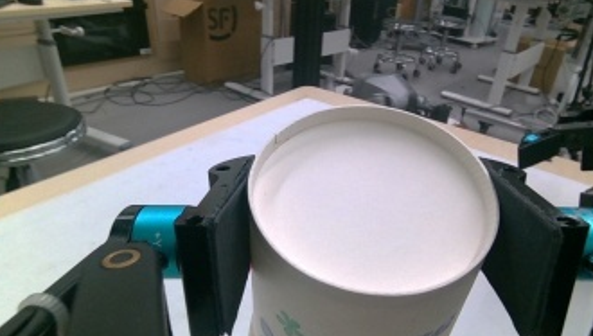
Checking: how far is the point at [13, 223] from my camera right now? Roughly 1.2 feet from the viewpoint.
Checking: how far is the point at [299, 8] from my camera right now? Roughly 4.5 feet from the viewpoint.
Checking: how far is the point at [96, 115] from my camera right now? Roughly 7.2 feet from the viewpoint.
